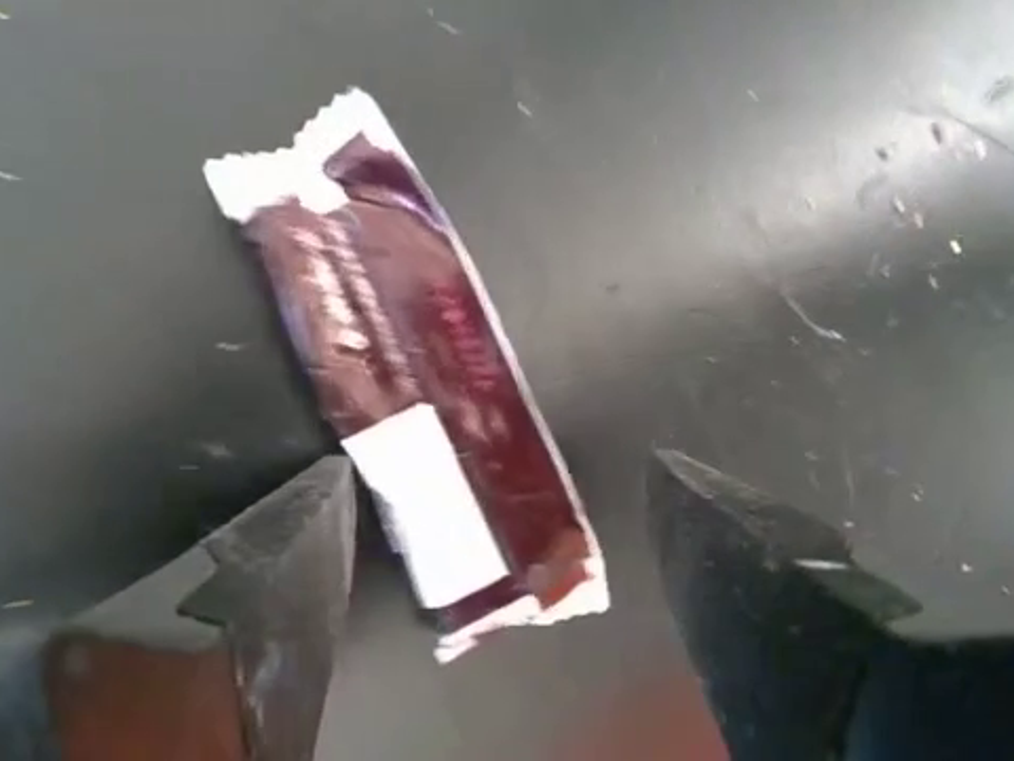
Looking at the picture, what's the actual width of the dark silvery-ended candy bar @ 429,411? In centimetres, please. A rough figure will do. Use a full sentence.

In reality, the dark silvery-ended candy bar @ 429,411 is 3 cm wide.

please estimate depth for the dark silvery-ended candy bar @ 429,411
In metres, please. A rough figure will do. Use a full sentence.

The dark silvery-ended candy bar @ 429,411 lies at roughly 0.11 m from the camera.

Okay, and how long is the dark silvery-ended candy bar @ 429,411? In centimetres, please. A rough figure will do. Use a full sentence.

The actual length of the dark silvery-ended candy bar @ 429,411 is close to 9 cm.

